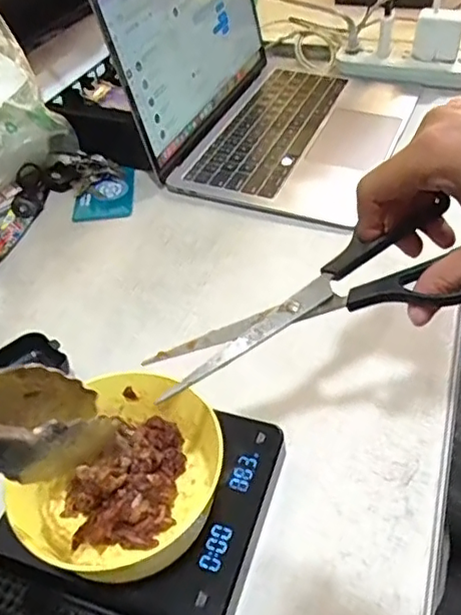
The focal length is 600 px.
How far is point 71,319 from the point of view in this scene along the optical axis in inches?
20.14

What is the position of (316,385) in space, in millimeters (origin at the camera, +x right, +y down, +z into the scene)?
(63, 57, 442)

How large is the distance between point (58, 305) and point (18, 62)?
0.272 metres

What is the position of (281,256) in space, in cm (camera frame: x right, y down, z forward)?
(4.7, -4.7, 54.6)

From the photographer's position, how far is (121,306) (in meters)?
0.522

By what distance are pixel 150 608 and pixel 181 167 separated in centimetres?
44.2

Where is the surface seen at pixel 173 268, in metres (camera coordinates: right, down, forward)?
(-0.052, -0.036, 0.546)

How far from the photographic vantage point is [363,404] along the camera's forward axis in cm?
42.5

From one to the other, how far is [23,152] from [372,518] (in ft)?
1.588

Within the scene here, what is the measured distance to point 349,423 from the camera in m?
0.415

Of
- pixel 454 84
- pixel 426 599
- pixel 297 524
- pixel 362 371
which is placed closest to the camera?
pixel 426 599

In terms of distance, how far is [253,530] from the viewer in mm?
354

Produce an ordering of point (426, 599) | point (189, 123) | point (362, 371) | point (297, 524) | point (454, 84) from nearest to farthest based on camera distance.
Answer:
1. point (426, 599)
2. point (297, 524)
3. point (362, 371)
4. point (189, 123)
5. point (454, 84)

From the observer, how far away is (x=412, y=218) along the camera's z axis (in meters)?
0.336

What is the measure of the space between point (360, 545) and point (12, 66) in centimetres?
53.8

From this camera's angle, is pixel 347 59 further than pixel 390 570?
Yes

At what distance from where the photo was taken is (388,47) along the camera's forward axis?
2.481 ft

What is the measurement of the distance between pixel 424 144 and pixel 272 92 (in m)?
0.516

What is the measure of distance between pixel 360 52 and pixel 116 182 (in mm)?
384

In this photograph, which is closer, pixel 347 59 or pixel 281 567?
pixel 281 567

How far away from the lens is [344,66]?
0.777m

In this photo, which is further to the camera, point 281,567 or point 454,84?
point 454,84

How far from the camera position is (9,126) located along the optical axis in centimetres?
57.3
